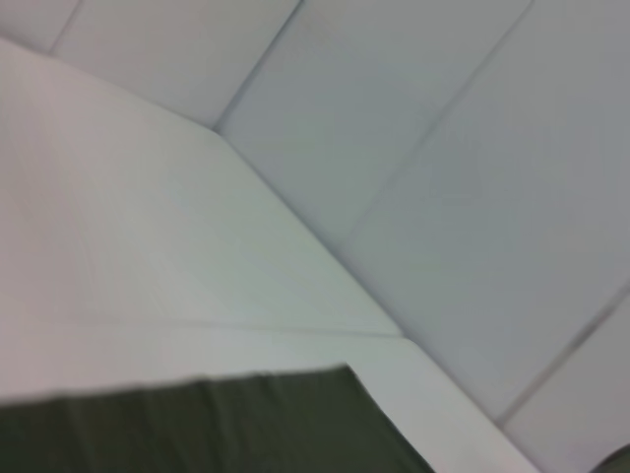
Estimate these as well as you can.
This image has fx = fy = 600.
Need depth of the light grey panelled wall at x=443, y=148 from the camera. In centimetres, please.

99.8

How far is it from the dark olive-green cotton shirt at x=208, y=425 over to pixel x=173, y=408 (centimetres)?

2.9

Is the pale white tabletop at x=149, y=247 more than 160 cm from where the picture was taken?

no

